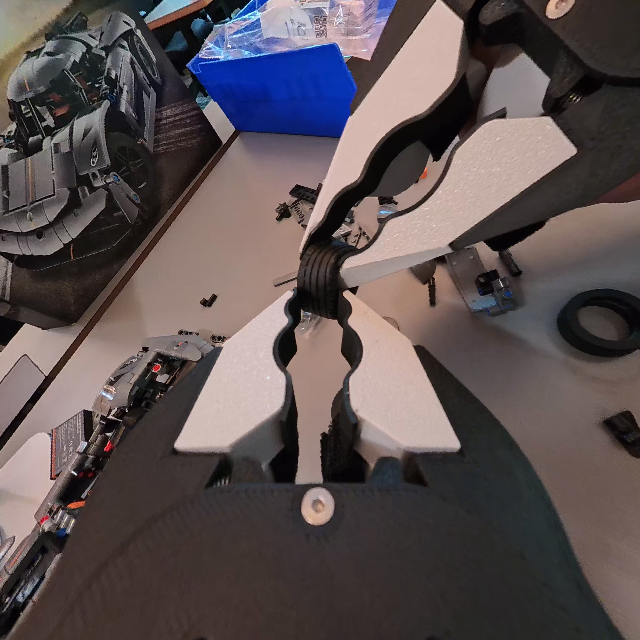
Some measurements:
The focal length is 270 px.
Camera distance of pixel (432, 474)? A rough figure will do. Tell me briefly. It's about 6 centimetres away.
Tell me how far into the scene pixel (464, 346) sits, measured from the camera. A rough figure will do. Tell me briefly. Approximately 20 centimetres.
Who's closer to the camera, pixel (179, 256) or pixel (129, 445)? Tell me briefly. Looks like pixel (129, 445).
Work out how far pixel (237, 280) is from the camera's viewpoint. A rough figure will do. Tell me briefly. 31 centimetres.
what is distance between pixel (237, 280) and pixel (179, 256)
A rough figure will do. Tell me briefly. Just about 12 centimetres.
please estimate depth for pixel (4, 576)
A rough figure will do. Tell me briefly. Maybe 17 centimetres.
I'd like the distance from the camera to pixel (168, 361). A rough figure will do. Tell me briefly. I'd say 27 centimetres.
